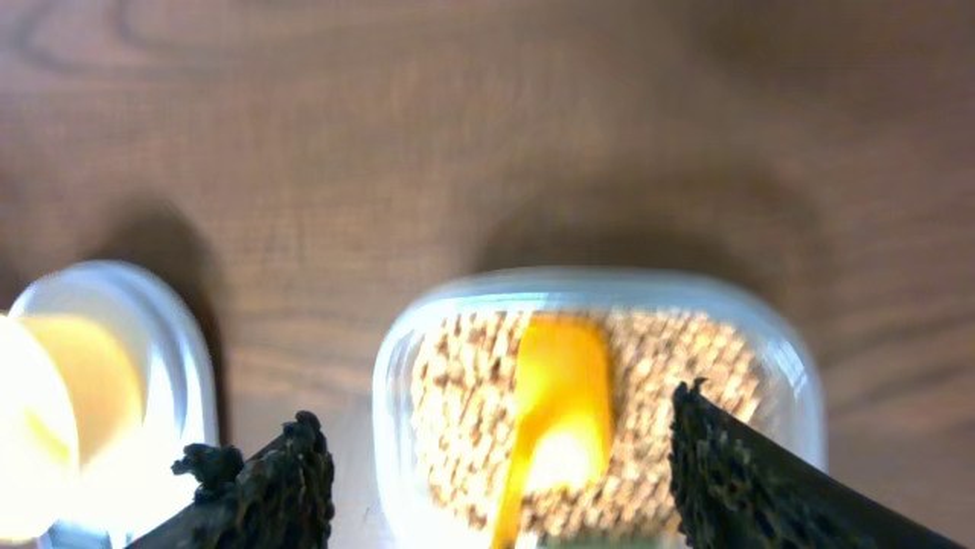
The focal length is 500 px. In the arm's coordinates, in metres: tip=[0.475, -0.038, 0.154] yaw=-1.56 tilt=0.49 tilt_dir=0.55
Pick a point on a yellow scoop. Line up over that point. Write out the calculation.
Yellow scoop: pixel (564, 421)
Spot straight below the gripper: (545, 367)
Gap right in the image ≈ 0.008 m
Gap up in the image ≈ -0.017 m
Image right, in the arm's axes = (cos(yaw), sin(yaw)) = (cos(-1.56), sin(-1.56)) = (0.011, -1.000)
Image up, in the arm's axes = (-sin(yaw), cos(yaw)) = (1.000, 0.011)
Move = gap right × image right + gap up × image up = 0.008 × (0.011, -1.000) + (-0.017) × (1.000, 0.011) = (-0.017, -0.008) m
New position = tip + move = (0.475, -0.038) + (-0.017, -0.008) = (0.458, -0.046) m
Length of the move = √((-0.017)² + (-0.008)²) = 0.019 m
Lined up already (within 0.02 m)? 0.019 < 0.02, so yes
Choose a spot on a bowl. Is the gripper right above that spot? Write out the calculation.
Bowl: pixel (537, 288)
Spot straight below the gripper: (545, 367)
Gap right in the image ≈ -0.005 m
Gap up in the image ≈ 0.027 m
Image right, in the arm's axes = (cos(yaw), sin(yaw)) = (cos(-1.56), sin(-1.56)) = (0.011, -1.000)
Image up, in the arm's axes = (-sin(yaw), cos(yaw)) = (1.000, 0.011)
Move = gap right × image right + gap up × image up = -0.005 × (0.011, -1.000) + 0.027 × (1.000, 0.011) = (0.027, 0.005) m
New position = tip + move = (0.475, -0.038) + (0.027, 0.005) = (0.502, -0.033) m
Length of the move = √(0.027² + 0.005²) = 0.027 m
Lined up (within 0.02 m)? 0.027 ≥ 0.02, so no
